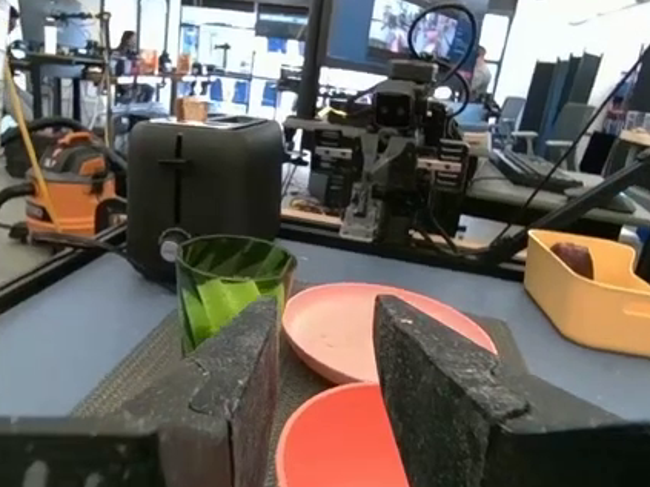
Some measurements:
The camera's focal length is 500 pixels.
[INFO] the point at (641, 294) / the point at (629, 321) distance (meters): 0.03
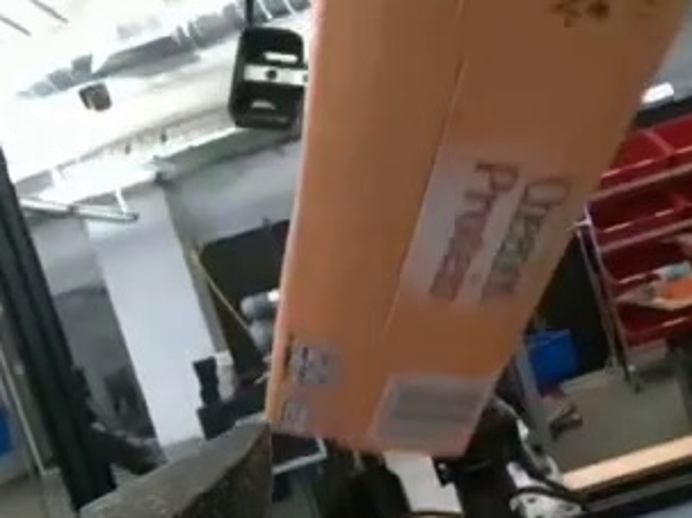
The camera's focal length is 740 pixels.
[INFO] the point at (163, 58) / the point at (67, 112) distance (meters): 0.71
